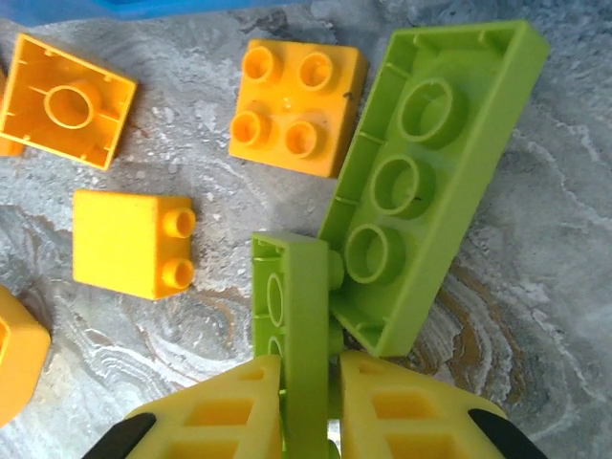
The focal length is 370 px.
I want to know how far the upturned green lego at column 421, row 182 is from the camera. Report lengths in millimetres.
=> 73
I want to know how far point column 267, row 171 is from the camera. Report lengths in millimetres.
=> 110
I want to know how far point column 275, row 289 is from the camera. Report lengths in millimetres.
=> 90
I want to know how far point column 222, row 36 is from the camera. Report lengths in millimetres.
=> 113
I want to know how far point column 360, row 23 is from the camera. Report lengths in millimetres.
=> 95
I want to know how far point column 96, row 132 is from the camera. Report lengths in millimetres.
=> 123
